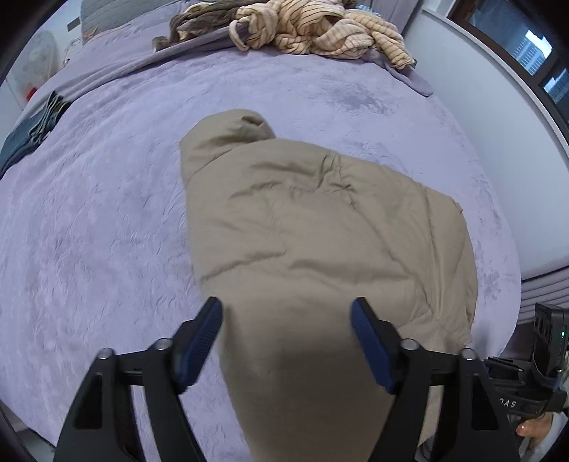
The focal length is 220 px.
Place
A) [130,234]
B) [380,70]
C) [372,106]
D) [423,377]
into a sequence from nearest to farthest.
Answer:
[423,377], [130,234], [372,106], [380,70]

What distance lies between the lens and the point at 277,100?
341 mm

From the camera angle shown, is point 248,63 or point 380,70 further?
point 380,70

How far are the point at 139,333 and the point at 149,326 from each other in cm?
1.9

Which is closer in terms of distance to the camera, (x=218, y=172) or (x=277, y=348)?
(x=277, y=348)

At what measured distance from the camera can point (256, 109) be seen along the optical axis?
327 mm

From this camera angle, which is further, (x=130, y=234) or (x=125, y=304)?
(x=130, y=234)

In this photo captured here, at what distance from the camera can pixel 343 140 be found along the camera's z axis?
32.4 cm

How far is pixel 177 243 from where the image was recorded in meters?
0.243

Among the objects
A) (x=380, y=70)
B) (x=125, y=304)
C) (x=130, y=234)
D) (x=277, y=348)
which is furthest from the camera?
(x=380, y=70)

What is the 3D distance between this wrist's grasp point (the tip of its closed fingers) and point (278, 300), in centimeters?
0.6

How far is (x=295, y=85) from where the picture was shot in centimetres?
36.2

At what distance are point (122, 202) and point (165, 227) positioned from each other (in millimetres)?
93

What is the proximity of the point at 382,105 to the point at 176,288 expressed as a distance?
0.516 m

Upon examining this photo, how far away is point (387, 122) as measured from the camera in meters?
0.363

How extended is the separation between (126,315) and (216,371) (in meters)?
0.131

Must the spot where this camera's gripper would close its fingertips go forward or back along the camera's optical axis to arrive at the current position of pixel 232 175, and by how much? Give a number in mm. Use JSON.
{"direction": "forward", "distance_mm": 48}

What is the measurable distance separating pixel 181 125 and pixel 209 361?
35.1cm

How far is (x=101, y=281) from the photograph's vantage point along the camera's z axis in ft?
0.694

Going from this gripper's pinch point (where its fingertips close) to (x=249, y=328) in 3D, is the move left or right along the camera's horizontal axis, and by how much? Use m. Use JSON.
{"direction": "left", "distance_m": 0.023}

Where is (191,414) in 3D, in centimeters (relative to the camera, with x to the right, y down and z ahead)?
(-10.4, 18.9, 16.9)

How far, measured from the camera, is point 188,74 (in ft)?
1.173

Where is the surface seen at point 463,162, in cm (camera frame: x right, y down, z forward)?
(42.1, -19.1, 36.8)

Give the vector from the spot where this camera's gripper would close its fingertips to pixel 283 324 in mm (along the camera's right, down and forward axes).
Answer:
(-2, 16, -1)

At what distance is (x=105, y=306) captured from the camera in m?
0.202

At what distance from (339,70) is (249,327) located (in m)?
0.580

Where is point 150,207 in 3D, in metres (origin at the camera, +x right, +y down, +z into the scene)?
(-0.183, -0.048, 0.252)
